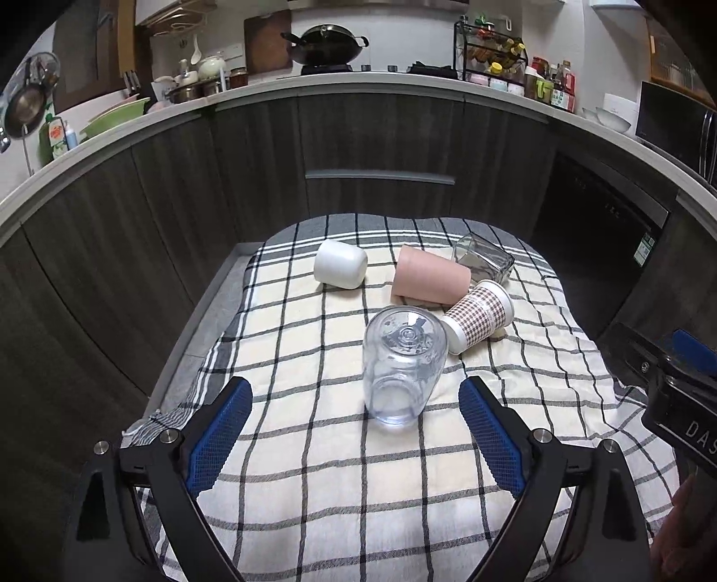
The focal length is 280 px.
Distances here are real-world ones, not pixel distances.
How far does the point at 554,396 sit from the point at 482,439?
295mm

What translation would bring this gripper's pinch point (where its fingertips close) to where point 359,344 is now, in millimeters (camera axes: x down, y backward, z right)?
(17, -219, 5)

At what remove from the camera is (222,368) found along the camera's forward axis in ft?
1.051

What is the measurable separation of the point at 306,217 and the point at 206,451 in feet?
3.792

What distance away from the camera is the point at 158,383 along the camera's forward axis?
710 millimetres

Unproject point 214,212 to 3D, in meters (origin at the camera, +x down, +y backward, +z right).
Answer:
(-0.384, -1.006, -0.592)

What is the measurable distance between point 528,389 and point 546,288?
23.4cm

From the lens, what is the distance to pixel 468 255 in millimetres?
419

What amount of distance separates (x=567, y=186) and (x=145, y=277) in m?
1.446

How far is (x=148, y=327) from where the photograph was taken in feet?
2.212

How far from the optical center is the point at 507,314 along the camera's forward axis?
0.316m

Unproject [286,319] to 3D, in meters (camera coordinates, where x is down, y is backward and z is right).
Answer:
(0.022, -0.380, -0.097)

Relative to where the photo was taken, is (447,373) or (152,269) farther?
(152,269)

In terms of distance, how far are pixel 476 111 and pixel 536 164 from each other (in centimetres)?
33.2

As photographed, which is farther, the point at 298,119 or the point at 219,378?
the point at 298,119

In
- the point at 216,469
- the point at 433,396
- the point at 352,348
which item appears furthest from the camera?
the point at 352,348

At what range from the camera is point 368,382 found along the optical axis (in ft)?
0.726

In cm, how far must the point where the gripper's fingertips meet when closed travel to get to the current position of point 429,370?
8.3

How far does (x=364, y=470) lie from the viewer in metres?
0.236

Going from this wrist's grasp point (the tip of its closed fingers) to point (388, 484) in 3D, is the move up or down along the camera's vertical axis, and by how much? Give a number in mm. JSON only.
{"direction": "down", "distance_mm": 140}

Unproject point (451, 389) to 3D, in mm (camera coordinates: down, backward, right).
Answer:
(100, -299, 113)

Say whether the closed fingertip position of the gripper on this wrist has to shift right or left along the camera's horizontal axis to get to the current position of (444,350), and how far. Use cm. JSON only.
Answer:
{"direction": "right", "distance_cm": 6.8}

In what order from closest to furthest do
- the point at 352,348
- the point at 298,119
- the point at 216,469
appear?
the point at 216,469
the point at 352,348
the point at 298,119

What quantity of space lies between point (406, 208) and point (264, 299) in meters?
0.837

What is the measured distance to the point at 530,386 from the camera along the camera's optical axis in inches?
11.46

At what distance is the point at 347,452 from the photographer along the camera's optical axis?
0.821ft
